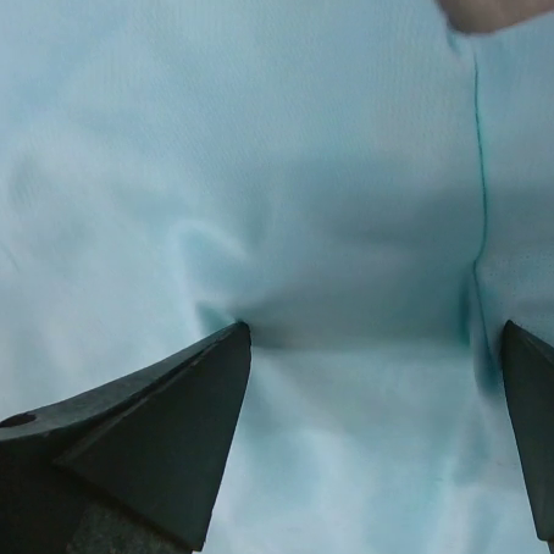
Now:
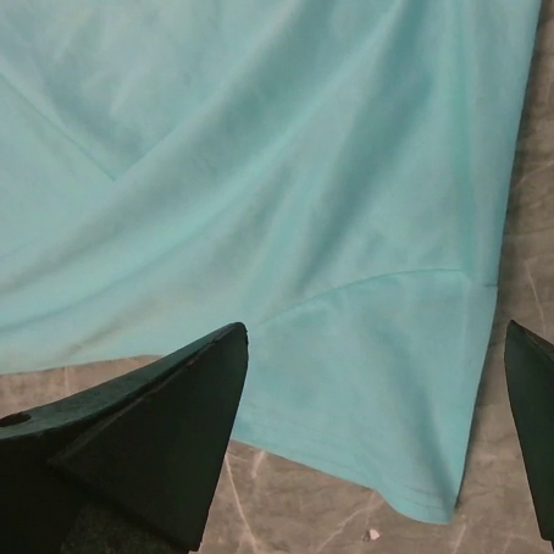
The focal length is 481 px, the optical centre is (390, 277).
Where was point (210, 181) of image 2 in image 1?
[122, 326]
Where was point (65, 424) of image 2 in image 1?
on the gripper
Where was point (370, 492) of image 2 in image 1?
out of view
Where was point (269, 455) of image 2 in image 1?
out of view
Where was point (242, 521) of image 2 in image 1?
out of view
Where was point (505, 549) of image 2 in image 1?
out of view
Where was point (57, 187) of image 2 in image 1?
out of view
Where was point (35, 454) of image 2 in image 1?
on the gripper
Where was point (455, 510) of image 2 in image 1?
out of view
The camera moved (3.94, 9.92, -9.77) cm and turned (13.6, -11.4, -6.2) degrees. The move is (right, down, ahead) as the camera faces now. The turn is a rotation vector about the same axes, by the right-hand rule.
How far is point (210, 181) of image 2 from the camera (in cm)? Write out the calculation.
Match in image 1: (122, 326)
Lens distortion: small
Without the rotation = (122, 326) rotated by (-13.6, 11.4, 6.2) degrees = (218, 413)
Disparity in y = 413 - 181 = 232 px
Pixels from centre = 413 - 277 = 136 px
Depth = (focal length · move down - pixels from centre · move ahead) / disparity = (481 · 9.92 - 136 · (-9.77)) / 232 = (4771.52 - (-1328.72)) / 232 = 6100.24 / 232 = 26.3 cm
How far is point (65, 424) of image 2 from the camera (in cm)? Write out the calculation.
Match in image 1: it moves with the camera, so can't triangulate
Estimated depth ≈ 7.3 cm
